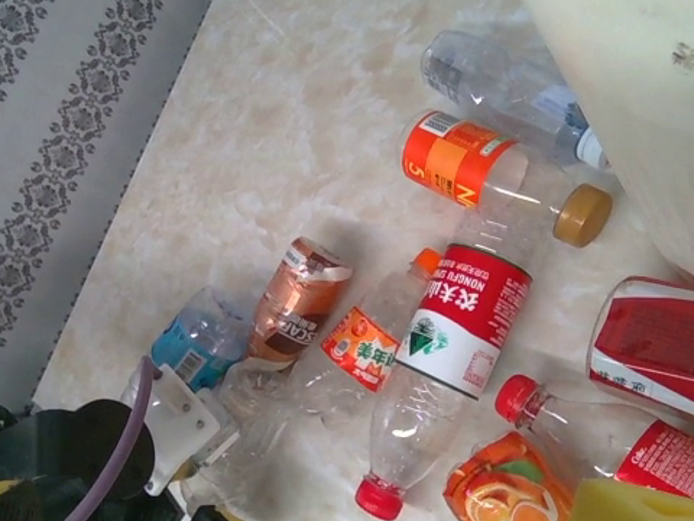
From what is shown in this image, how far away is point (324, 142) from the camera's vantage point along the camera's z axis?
0.594m

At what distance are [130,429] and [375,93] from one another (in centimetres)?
41.4

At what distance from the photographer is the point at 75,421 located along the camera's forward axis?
0.280 meters

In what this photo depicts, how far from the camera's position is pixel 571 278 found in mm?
408

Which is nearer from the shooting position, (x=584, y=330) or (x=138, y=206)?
(x=584, y=330)

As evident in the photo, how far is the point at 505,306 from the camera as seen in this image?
0.378 metres

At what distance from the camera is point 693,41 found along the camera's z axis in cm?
13.8

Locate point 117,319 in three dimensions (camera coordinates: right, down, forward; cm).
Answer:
(-28.3, 7.2, 67.9)

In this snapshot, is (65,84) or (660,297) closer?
(660,297)

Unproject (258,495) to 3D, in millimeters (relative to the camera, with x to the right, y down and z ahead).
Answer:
(-77, 203, 476)

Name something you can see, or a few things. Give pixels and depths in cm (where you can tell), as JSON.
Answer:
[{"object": "brown-labelled crushed bottle", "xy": [295, 303], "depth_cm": 46.5}, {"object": "clear bottle", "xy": [273, 426]}, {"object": "bin", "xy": [662, 100], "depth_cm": 16.9}]

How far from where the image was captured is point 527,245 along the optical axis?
38.7cm

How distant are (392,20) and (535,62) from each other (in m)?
0.180

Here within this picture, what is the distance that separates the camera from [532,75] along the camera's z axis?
0.479m

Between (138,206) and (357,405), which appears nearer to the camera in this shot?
(357,405)

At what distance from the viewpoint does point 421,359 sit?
0.374 m

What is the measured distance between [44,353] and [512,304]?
0.688 metres

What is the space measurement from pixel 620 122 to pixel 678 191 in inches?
1.84
